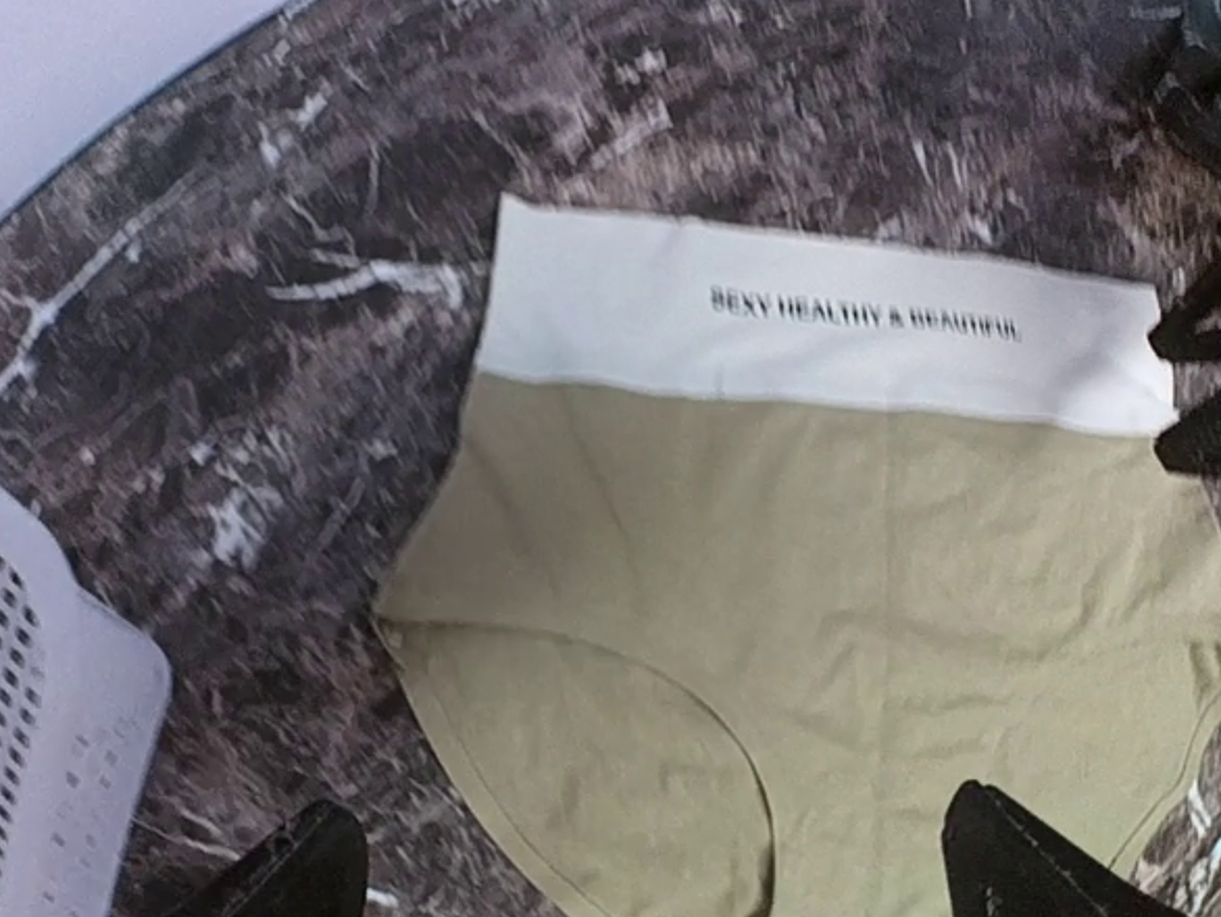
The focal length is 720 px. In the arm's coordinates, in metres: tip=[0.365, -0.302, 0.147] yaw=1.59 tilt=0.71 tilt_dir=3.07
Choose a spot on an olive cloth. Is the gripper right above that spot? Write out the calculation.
Olive cloth: pixel (809, 536)
Where the gripper would land: (625, 750)
Error right in the picture: about 0.063 m
Error up in the picture: about 0.069 m
Picture right, in the arm's axes = (cos(yaw), sin(yaw)) = (cos(1.59), sin(1.59)) = (-0.019, 1.000)
Picture up, in the arm's axes = (-sin(yaw), cos(yaw)) = (-1.000, -0.019)
Move = error right * picture right + error up * picture up = 0.063 * (-0.019, 1.000) + 0.069 * (-1.000, -0.019) = (-0.070, 0.062) m
Goal = tip + move = (0.365, -0.302) + (-0.070, 0.062) = (0.295, -0.240) m
Length of the move = sqrt((-0.070)^2 + 0.062^2) = 0.094 m
Lined up (within 0.02 m)? 0.094 >= 0.02, so no
